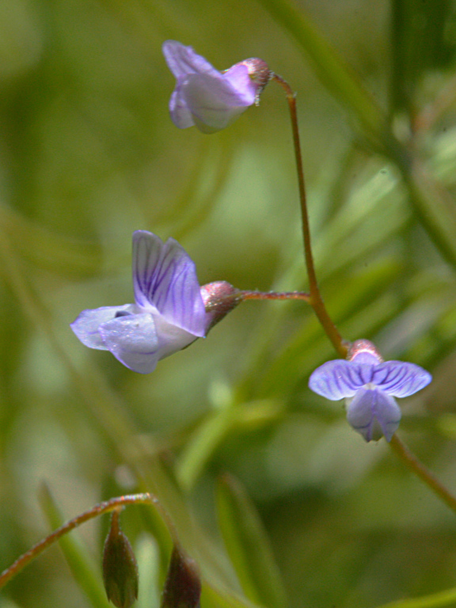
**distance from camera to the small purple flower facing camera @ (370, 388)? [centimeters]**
4.4 centimeters.

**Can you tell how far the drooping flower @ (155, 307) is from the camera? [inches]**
1.8 inches.

